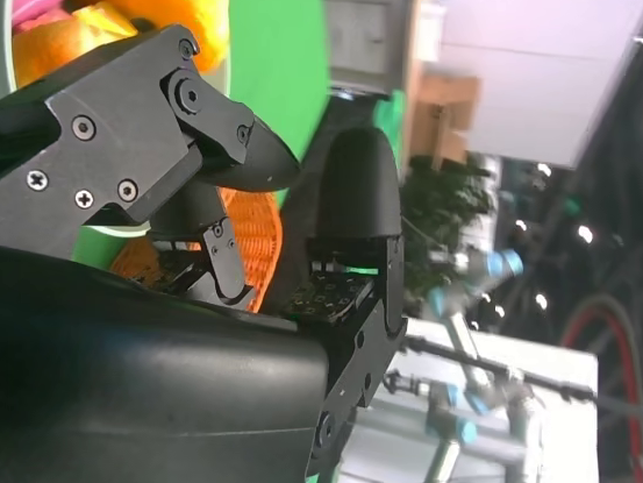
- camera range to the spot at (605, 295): 4.76 metres
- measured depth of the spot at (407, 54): 2.23 metres
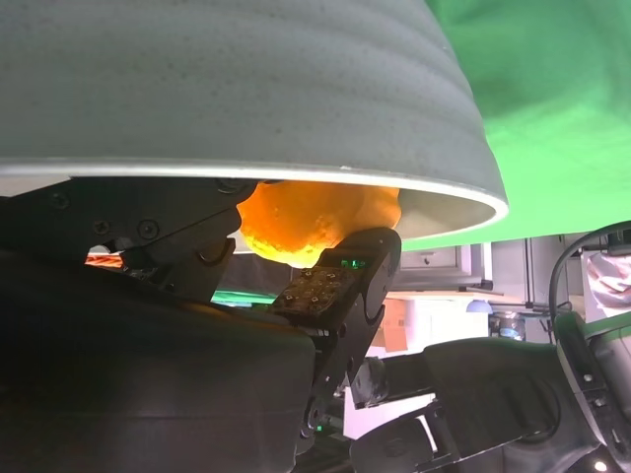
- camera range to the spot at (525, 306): 2.22 metres
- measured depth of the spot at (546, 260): 2.26 metres
